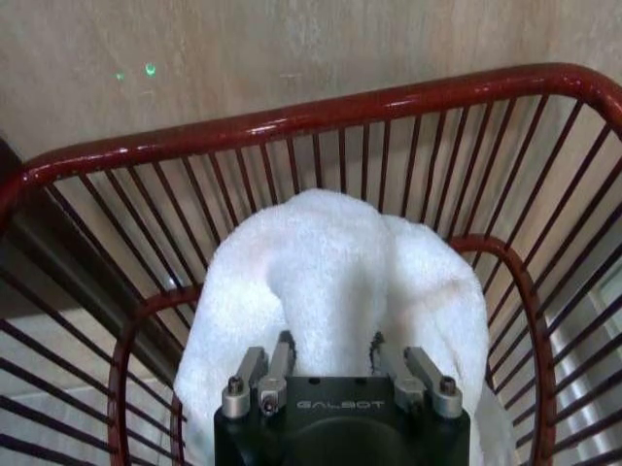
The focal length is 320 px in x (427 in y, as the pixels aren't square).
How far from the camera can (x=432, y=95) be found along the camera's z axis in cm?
20.8

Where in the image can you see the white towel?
(330, 282)

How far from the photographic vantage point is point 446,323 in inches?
7.81
